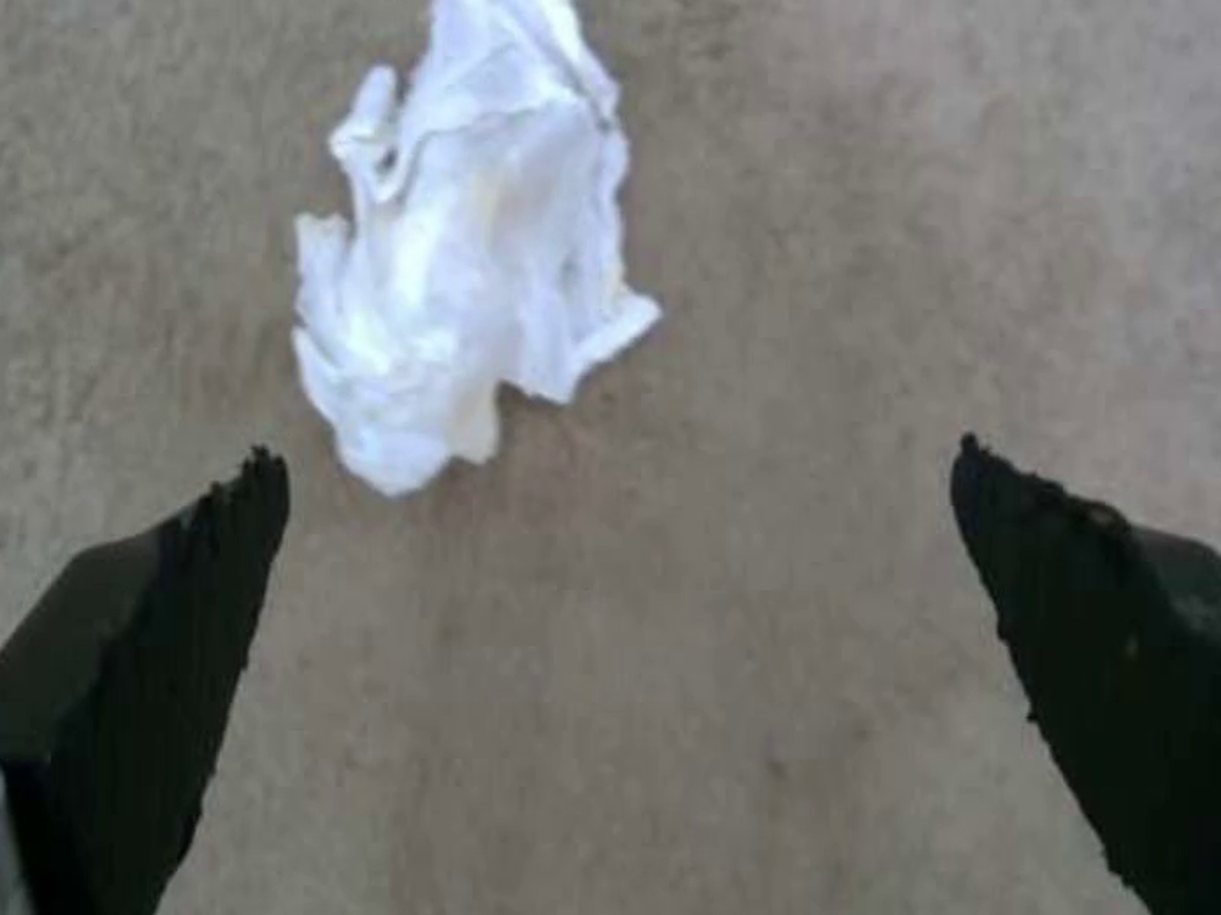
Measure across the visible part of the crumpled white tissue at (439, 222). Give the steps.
Real size ≈ 9.0 cm
Opposite edges: (296, 250), (620, 187)
Size in the image = √((620 − 296)² + (250 − 187)²) = 330 px
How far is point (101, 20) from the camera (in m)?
0.244
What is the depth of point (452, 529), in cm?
22.8
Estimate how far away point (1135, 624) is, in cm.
9.1
